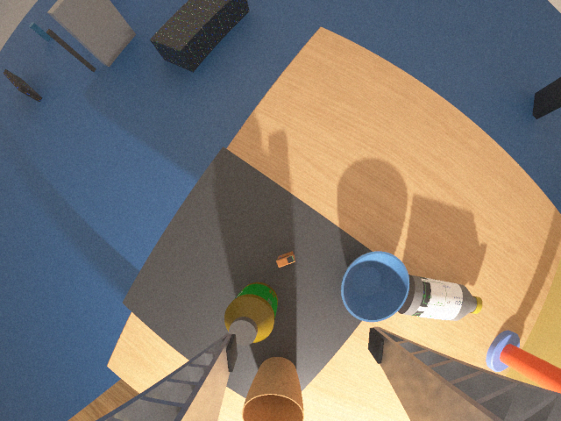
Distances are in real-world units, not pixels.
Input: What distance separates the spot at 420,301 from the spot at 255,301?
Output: 23.2 cm.
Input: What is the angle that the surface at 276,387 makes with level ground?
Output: 89°.
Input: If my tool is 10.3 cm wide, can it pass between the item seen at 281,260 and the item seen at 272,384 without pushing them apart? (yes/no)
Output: Yes.
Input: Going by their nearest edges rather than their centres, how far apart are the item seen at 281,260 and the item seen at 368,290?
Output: 7.0 cm.
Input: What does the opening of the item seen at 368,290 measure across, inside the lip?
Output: 9.6 cm.
